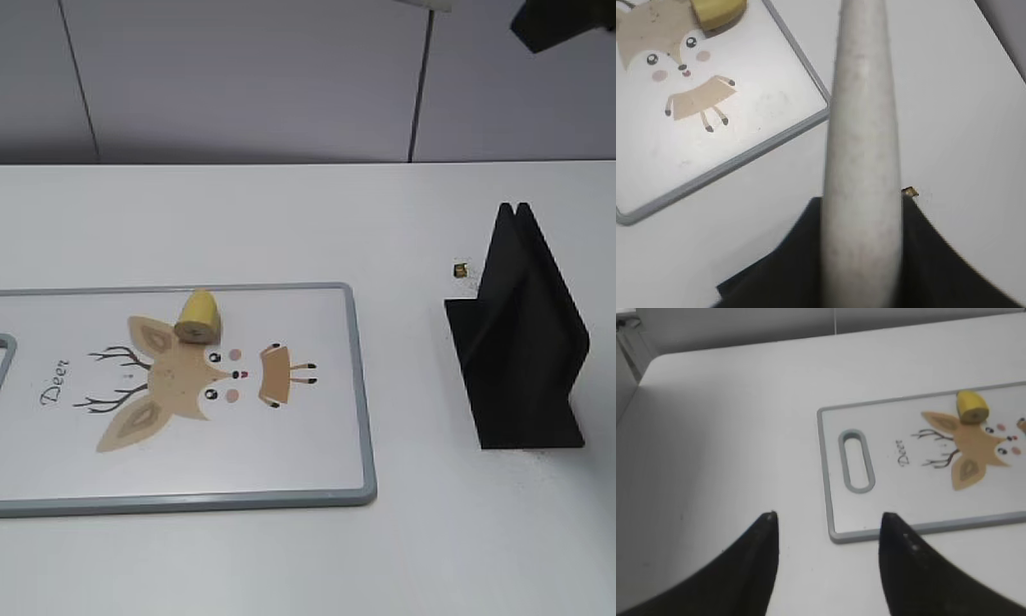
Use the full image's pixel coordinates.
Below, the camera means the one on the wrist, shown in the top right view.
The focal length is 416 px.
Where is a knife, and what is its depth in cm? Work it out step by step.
Position in the image: (861, 100)
Opposite edges: (826, 161), (898, 161)
Span in pixels = 898 − 826 = 72 px
Actual span ≈ 1.8 cm
Distance = focal length × actual span / span in pixels = 416 × 1.8 / 72 = 10.4 cm
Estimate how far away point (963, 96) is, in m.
0.470
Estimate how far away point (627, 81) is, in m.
0.381
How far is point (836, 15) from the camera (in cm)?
44.8
